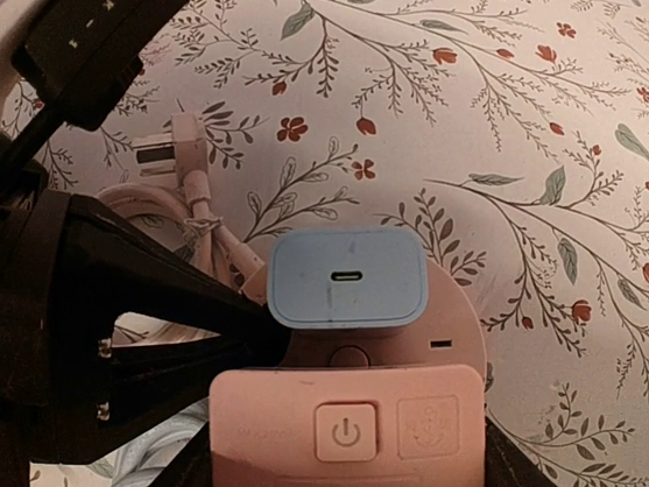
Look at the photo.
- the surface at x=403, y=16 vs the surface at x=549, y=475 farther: The surface at x=403, y=16.
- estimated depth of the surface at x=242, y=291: 148 mm.
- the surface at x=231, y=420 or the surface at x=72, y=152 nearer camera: The surface at x=231, y=420.
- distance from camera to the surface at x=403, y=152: 195 mm.
